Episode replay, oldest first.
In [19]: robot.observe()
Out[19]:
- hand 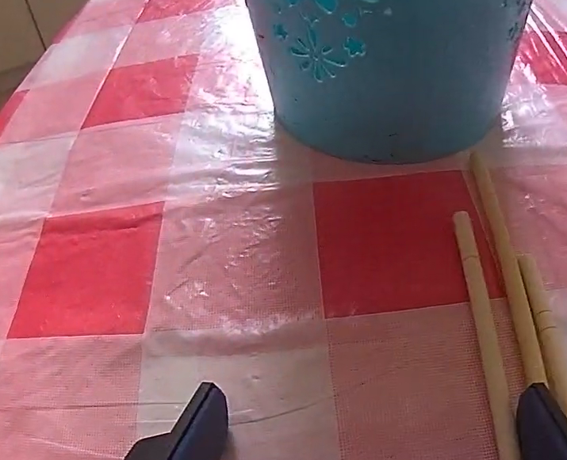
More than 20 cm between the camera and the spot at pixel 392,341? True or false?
false
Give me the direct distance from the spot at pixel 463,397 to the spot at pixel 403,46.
10.3 cm
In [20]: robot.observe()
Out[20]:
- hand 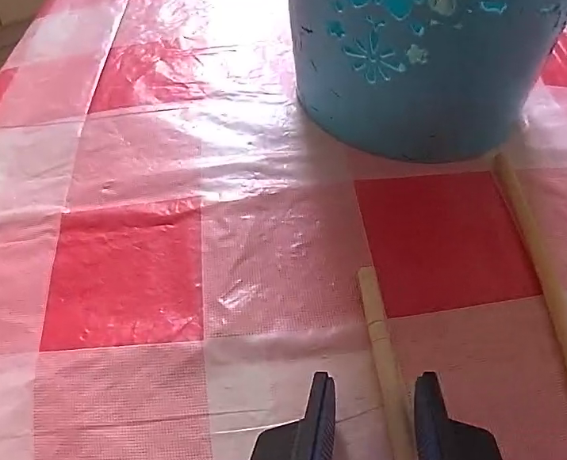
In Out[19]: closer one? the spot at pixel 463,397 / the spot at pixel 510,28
the spot at pixel 463,397
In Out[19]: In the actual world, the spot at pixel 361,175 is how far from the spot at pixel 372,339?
6.7 cm
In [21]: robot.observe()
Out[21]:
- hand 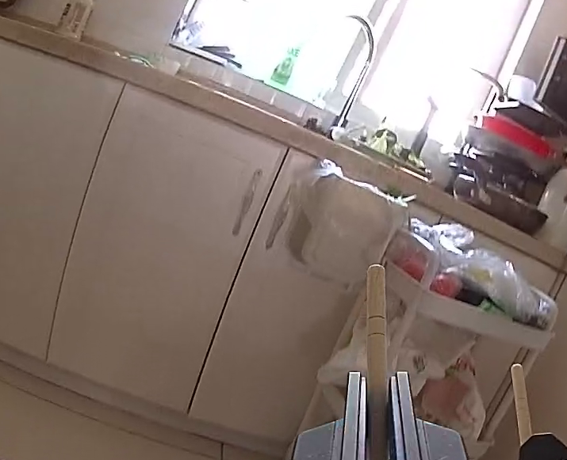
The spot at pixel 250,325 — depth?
106.5 cm
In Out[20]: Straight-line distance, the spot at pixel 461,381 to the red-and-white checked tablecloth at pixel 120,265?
11.5 cm
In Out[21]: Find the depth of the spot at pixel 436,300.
78.4 cm
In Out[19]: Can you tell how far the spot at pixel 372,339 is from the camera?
13.3 cm
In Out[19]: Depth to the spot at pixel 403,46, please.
13.7 cm
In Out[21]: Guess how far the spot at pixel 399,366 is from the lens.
85.4 cm
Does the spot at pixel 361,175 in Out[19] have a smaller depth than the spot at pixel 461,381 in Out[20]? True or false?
false
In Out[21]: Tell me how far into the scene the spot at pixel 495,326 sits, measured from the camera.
81.5 cm
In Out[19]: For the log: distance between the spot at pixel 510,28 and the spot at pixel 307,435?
14.1 cm
